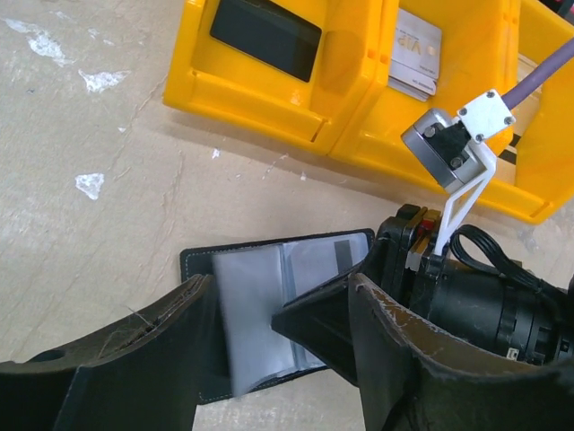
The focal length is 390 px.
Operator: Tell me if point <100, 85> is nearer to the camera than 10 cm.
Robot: Nope
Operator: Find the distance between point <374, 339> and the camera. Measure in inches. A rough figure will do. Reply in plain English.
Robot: Measured from the camera, point <374, 339> is 4 in away.
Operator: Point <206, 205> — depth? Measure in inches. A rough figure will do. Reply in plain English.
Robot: Point <206, 205> lies at roughly 11 in from the camera.
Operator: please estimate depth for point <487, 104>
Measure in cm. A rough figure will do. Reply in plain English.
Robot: From the lens, point <487, 104> is about 16 cm away.
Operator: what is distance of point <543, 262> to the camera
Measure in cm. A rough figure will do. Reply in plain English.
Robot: Seen from the camera, point <543, 262> lies at a depth of 41 cm.
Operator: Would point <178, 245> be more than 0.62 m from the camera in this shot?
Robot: Nope
